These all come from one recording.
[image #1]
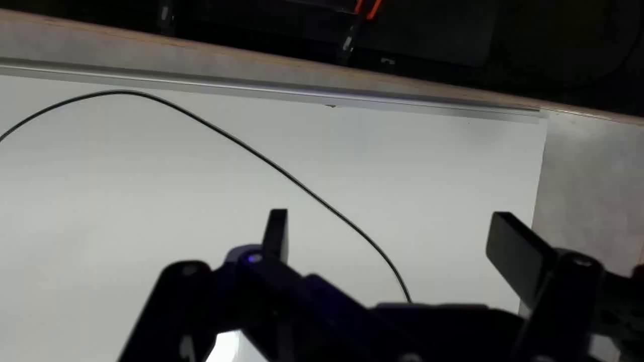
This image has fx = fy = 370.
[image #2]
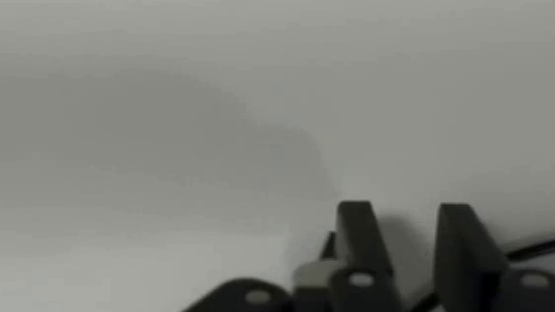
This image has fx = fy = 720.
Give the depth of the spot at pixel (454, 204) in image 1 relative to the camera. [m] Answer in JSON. {"result_m": 0.514}
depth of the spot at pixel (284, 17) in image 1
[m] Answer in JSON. {"result_m": 0.506}
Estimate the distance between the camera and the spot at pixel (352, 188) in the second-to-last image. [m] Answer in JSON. {"result_m": 0.511}
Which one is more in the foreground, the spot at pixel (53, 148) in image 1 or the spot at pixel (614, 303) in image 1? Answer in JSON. {"result": "spot at pixel (614, 303) in image 1"}
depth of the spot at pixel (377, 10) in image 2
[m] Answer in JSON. {"result_m": 0.218}
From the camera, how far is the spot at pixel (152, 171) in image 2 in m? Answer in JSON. {"result_m": 0.191}
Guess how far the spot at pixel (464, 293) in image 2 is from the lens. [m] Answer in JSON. {"result_m": 0.154}
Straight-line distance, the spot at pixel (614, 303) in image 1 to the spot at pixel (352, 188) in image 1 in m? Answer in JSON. {"result_m": 0.403}
